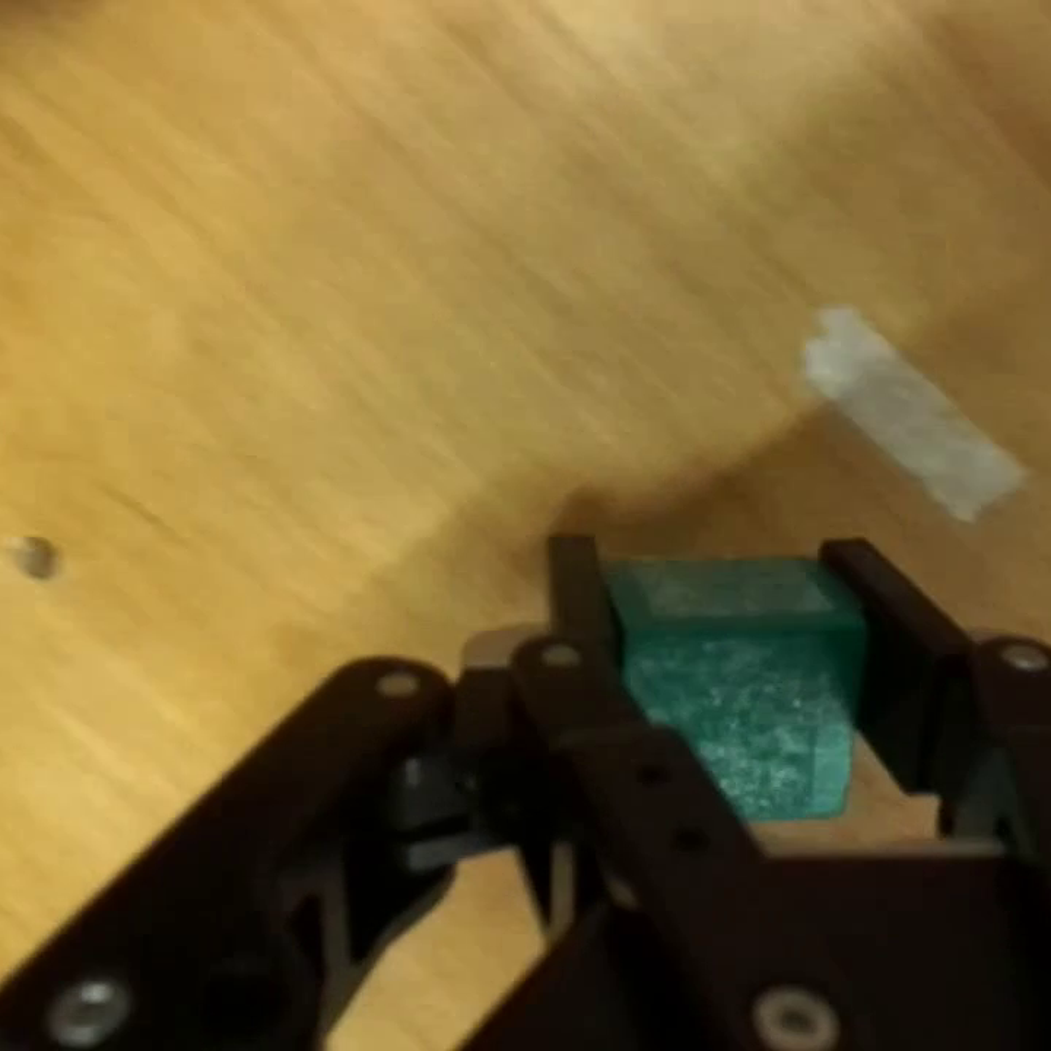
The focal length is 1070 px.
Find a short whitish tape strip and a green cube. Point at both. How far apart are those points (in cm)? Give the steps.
Short whitish tape strip: pixel (911, 419), depth ≈ 17.6 cm
Green cube: pixel (745, 701), depth ≈ 14.6 cm
Offset in the image plane ≈ 5.3 cm
Depth offset = 17.6 − 14.6 = 3.0 cm
Total distance = √(offset in the image plane² + depth offset²) = √(5.3² + 3.0²) = 6.1 cm
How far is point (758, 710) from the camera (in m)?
0.146
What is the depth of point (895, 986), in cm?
8.0
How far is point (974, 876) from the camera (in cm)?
9.3
